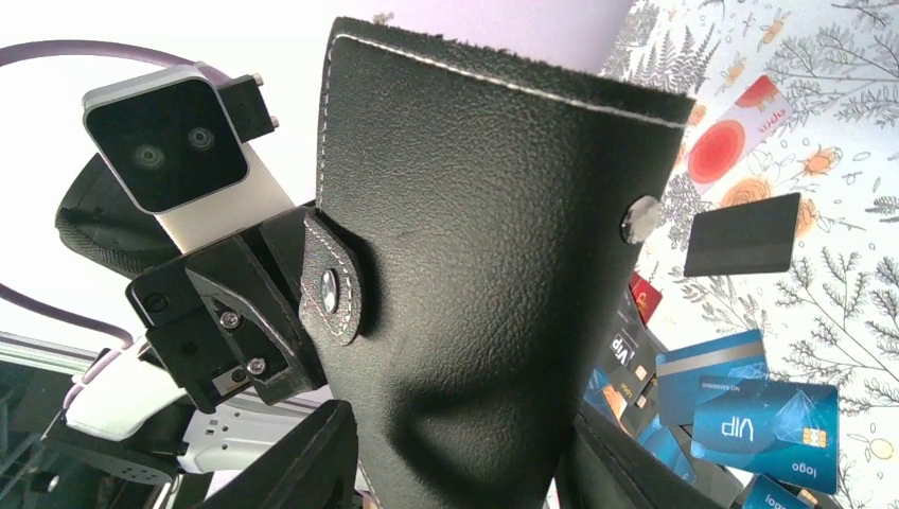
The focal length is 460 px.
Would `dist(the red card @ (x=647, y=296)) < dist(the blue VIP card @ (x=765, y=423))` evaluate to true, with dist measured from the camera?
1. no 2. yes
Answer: 1. no
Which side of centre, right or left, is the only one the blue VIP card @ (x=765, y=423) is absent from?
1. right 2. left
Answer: 2. left
